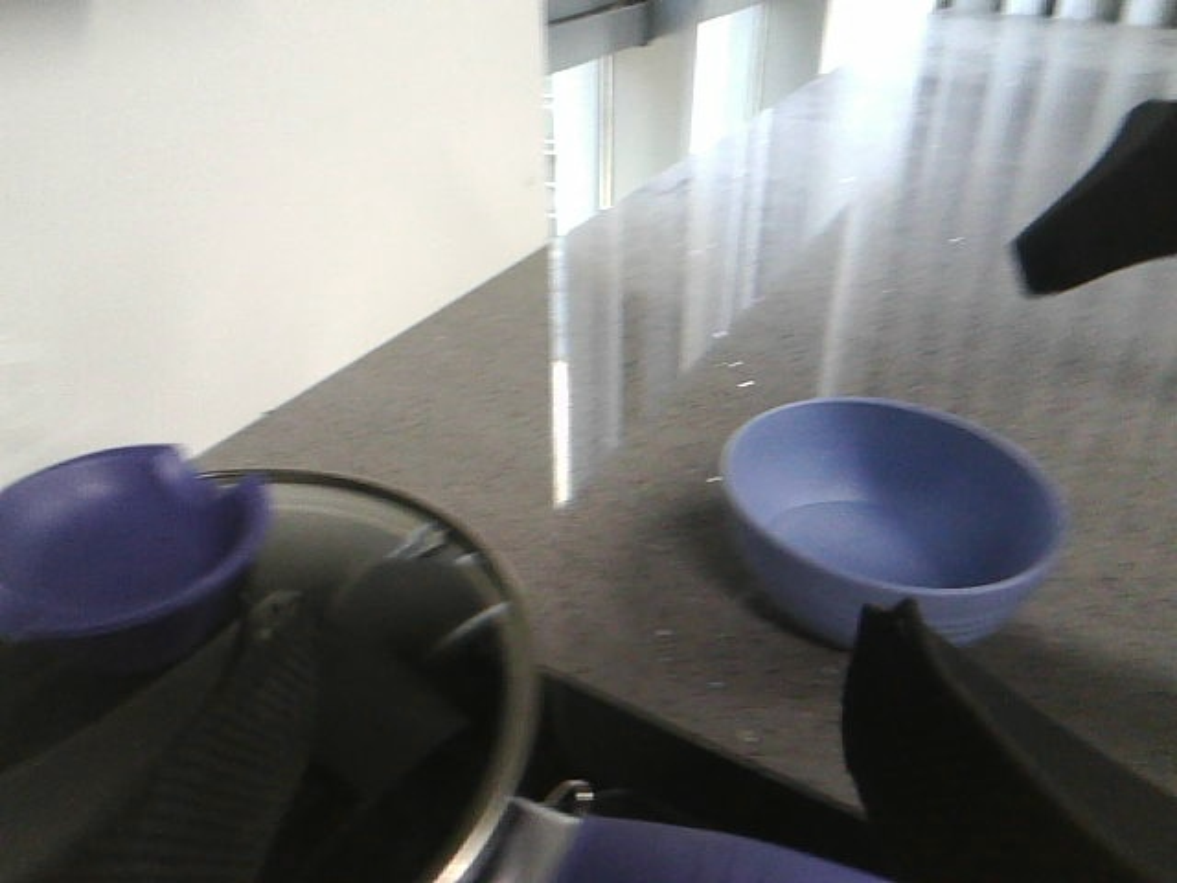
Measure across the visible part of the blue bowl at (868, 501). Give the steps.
Physical size ≈ 13.6 cm
Edge pixels: (734, 525), (1063, 515)
Apparent size = sqrt((1063 - 734)^2 + (525 - 515)^2) = 329 px
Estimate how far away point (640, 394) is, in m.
0.592
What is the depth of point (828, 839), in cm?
33.0
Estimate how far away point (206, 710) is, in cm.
8.1
